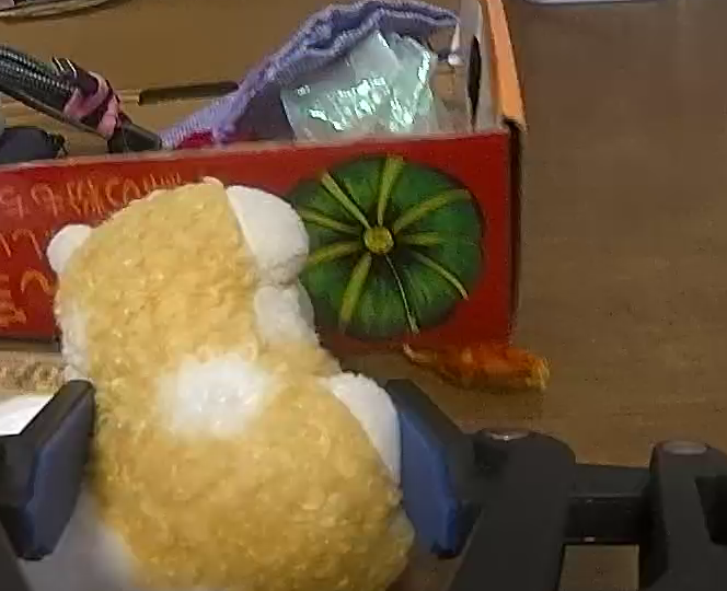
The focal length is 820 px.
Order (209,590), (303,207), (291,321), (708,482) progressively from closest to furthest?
(708,482) < (209,590) < (291,321) < (303,207)

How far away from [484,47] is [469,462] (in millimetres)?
211

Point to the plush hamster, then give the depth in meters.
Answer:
(245, 452), 0.118 meters

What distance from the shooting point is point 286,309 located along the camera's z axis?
0.469ft

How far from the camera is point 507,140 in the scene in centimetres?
20.0

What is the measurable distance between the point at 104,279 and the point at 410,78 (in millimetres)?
171

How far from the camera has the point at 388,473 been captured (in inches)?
4.79

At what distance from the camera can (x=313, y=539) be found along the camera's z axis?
114mm

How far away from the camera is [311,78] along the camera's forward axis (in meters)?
0.291

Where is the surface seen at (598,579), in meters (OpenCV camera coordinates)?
(0.050, 0.060, 0.159)

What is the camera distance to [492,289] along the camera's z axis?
8.95 inches

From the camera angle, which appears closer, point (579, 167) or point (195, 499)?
point (195, 499)

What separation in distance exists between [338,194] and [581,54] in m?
0.279

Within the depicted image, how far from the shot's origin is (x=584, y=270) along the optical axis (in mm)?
270

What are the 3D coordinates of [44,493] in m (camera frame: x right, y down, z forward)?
(-0.039, 0.025, 0.094)

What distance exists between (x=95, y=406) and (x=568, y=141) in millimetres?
273

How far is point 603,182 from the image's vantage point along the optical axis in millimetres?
315

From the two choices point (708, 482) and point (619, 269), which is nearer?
point (708, 482)
